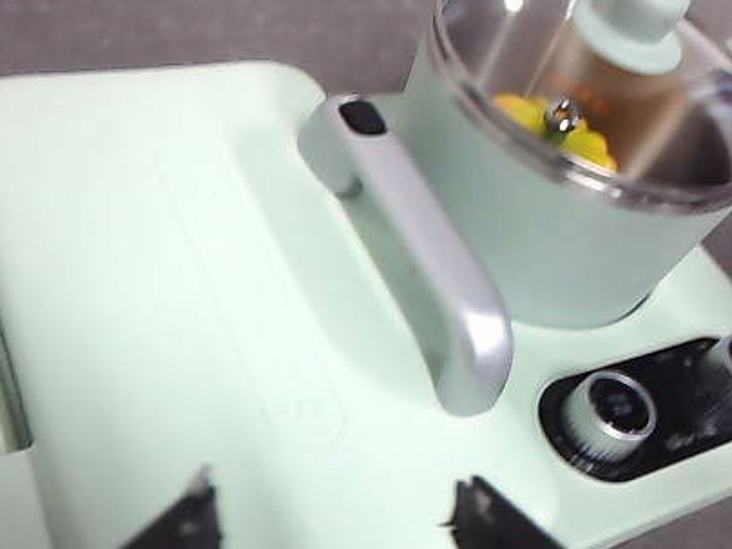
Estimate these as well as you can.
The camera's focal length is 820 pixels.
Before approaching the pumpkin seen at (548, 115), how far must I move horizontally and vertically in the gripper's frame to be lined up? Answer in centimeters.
right: 9.0 centimeters; up: 2.4 centimeters
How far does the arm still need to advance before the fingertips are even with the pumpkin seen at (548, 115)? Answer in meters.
0.266 meters
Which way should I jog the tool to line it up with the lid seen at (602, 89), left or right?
right
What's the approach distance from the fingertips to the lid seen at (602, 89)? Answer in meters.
0.265 meters
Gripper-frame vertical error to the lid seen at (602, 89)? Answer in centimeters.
up: 3.5 centimeters
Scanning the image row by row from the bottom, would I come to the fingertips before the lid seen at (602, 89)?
yes
